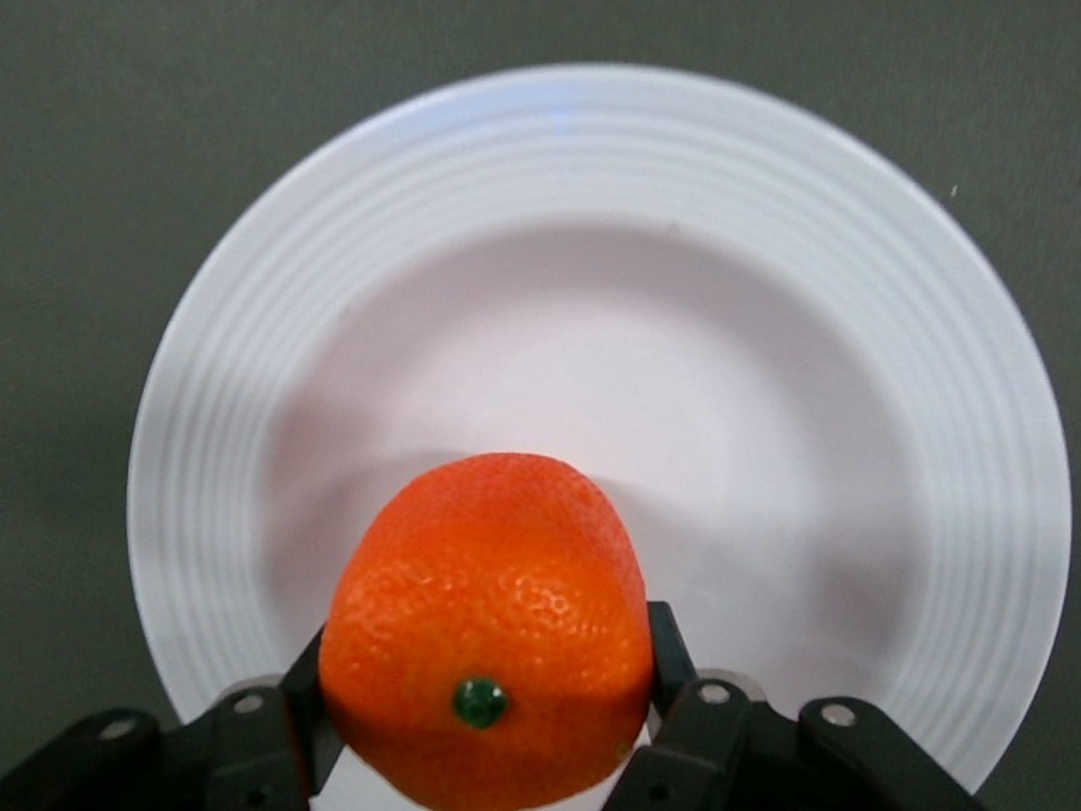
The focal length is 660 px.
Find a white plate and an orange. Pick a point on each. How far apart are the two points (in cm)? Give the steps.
White plate: at (647, 277), depth ≈ 15.6 cm
Orange: at (485, 658), depth ≈ 11.0 cm
Gap across the image ≈ 8.1 cm
Depth gap = 15.6 - 11.0 = 4.6 cm
Straight-line distance = √(gap across the image² + depth gap²) = √(8.1² + 4.6²) = 9.3 cm
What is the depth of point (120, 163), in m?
0.179
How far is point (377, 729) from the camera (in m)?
0.114
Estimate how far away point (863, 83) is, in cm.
16.2
